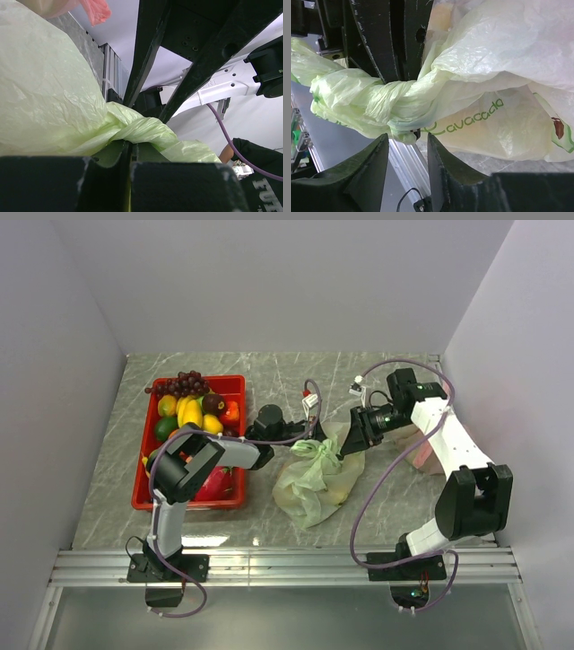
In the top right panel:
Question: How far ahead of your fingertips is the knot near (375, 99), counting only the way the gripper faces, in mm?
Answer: 6 mm forward.

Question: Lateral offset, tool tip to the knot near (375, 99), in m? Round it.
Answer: Close to 0.02 m to the left.

